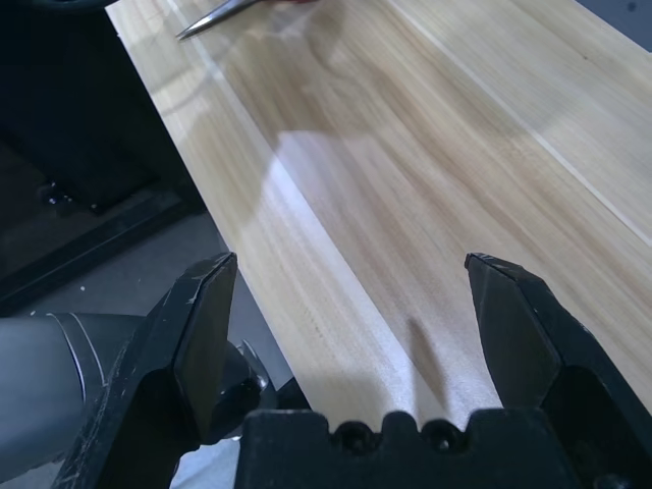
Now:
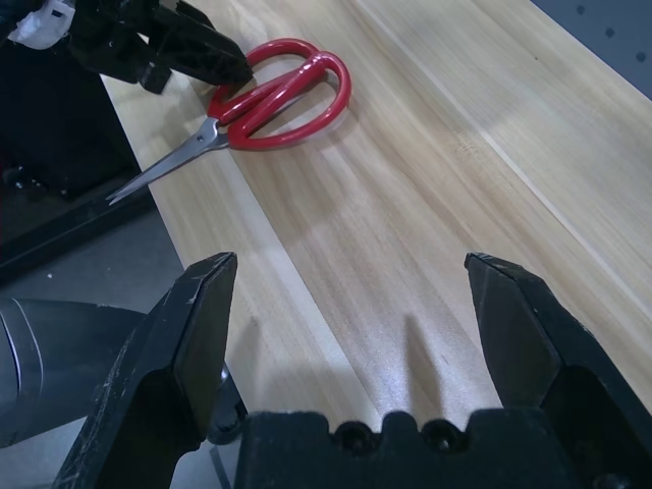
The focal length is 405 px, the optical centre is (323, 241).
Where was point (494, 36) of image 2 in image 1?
[540, 37]
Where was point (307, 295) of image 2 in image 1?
[370, 304]
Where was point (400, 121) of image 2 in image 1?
[451, 127]
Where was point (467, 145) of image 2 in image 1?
[520, 148]
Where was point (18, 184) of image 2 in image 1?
[52, 200]
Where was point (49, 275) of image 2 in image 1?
[82, 288]
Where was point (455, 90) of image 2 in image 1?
[504, 93]
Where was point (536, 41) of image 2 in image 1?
[584, 40]
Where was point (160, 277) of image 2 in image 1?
hidden
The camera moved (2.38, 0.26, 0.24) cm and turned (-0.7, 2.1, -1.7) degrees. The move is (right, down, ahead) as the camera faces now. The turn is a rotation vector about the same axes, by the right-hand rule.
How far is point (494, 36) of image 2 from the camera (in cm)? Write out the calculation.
Match in image 1: (540, 37)
Lens distortion: small
Without the rotation = (540, 37) rotated by (0.7, -2.1, 1.7) degrees = (528, 41)
Disparity in x = 528 - 494 = 34 px
Pixels from centre = 528 - 323 = 205 px
Depth = (focal length * move right - pixels from centre * move ahead) / disparity = (405 * 2.38 - 205 * 0.24) / 34 = (963.9 - 49.2) / 34 = 914.7 / 34 = 26.9 cm
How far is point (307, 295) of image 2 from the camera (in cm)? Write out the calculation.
Match in image 1: (370, 304)
Lens distortion: small
Without the rotation = (370, 304) rotated by (0.7, -2.1, 1.7) degrees = (353, 300)
Disparity in x = 353 - 307 = 46 px
Pixels from centre = 353 - 323 = 30 px
Depth = (focal length * move right - pixels from centre * move ahead) / disparity = (405 * 2.38 - 30 * 0.24) / 46 = (963.9 - 7.2) / 46 = 956.7 / 46 = 20.8 cm
